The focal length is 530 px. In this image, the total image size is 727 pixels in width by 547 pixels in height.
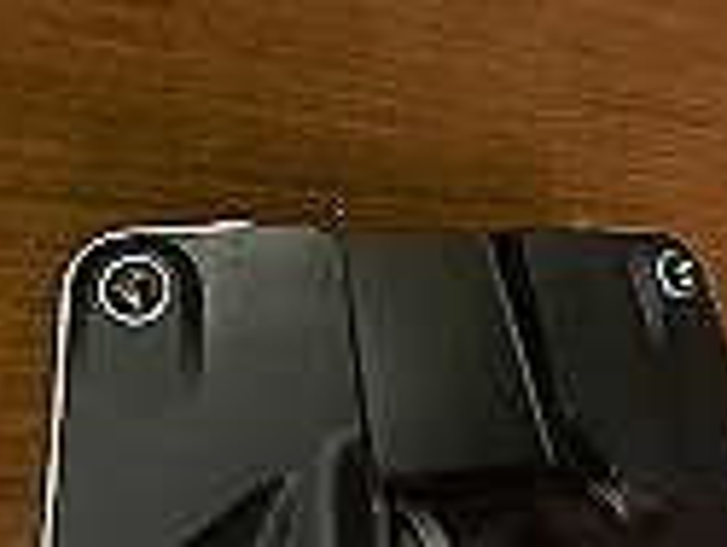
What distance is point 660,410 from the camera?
1.709 feet

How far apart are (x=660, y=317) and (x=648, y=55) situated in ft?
2.42

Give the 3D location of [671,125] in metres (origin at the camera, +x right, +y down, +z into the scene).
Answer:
(0.602, -0.290, 1.023)

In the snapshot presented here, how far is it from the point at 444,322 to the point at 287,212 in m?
0.34

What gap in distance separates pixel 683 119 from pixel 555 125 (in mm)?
305

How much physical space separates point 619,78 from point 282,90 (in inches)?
25.82

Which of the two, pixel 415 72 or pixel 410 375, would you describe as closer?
pixel 410 375

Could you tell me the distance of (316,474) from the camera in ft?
1.37

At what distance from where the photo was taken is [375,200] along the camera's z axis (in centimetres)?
81.3

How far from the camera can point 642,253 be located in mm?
567

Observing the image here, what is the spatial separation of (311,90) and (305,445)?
583 mm

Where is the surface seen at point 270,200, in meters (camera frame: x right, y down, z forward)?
(-0.134, -0.105, 0.767)

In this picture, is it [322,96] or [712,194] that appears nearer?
[322,96]

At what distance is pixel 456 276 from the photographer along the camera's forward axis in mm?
554

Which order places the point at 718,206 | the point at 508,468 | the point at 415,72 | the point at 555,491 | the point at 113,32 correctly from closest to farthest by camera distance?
1. the point at 555,491
2. the point at 508,468
3. the point at 113,32
4. the point at 415,72
5. the point at 718,206

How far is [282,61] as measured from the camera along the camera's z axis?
821 mm

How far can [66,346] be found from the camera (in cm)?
41.0

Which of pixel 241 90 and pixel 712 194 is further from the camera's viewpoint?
pixel 712 194

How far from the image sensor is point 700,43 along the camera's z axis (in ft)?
3.59

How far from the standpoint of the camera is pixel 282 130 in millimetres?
796

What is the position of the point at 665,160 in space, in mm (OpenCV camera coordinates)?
(577, -217, 999)

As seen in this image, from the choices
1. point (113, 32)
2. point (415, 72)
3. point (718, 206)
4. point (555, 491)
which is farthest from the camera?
point (718, 206)

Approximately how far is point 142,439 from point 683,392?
51.2 centimetres
